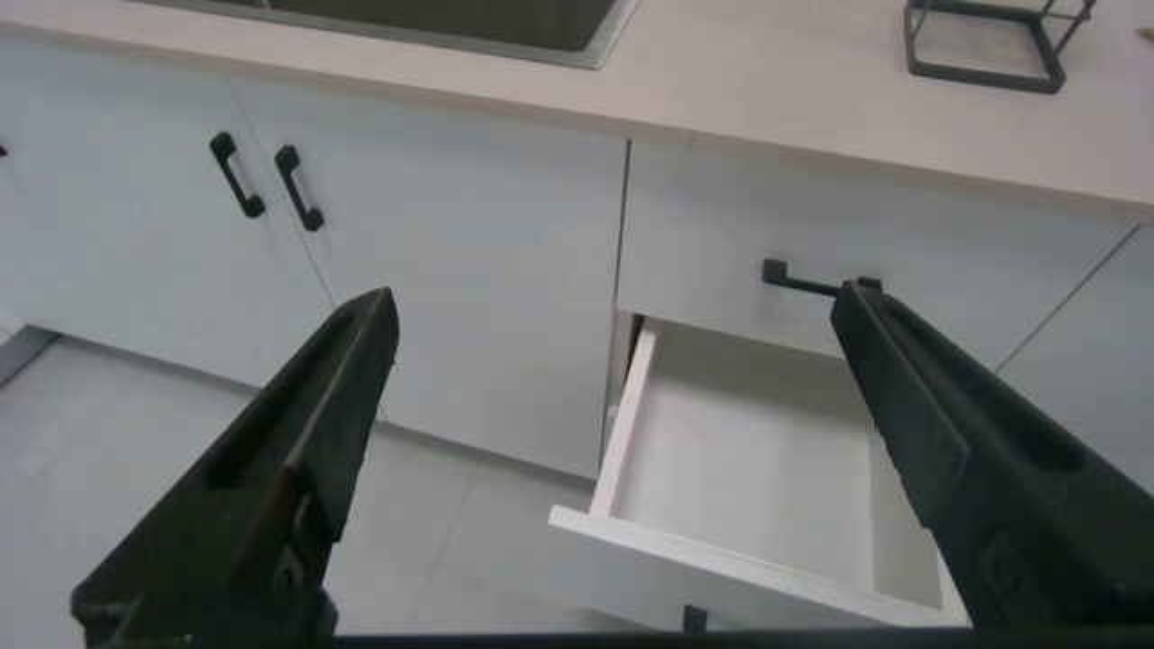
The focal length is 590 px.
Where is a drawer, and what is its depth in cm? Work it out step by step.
Pixel: (983, 262)
Edge pixels: (623, 229), (1059, 304)
Size in the image = √((1059 - 623)² + (304 - 229)²) = 442 px
True size ≈ 36.1 cm
Distance = focal length · true size / size in the image = 590 · 36.1 / 442 = 48.2 cm
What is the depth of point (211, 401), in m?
1.127
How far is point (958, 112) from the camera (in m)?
0.460
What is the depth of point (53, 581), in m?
0.936
